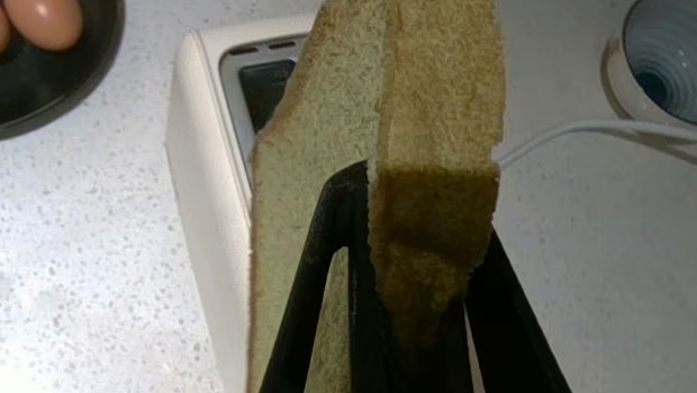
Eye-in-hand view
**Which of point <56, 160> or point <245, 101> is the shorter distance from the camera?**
point <245, 101>

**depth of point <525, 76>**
581 millimeters

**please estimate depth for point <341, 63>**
137 millimeters

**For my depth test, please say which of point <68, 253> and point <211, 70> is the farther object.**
point <68, 253>

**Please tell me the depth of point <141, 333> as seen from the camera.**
447 millimeters

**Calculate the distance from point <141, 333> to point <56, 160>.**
127 millimeters

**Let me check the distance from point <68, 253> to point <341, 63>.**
365 millimeters

